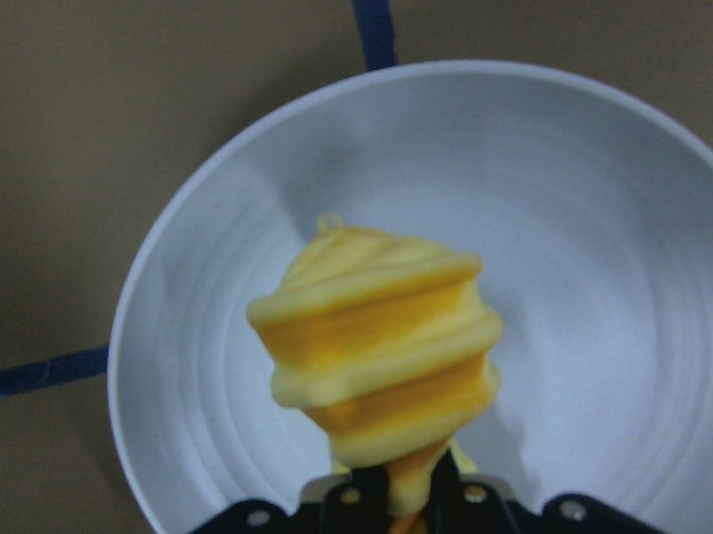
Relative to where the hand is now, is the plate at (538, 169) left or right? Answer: right
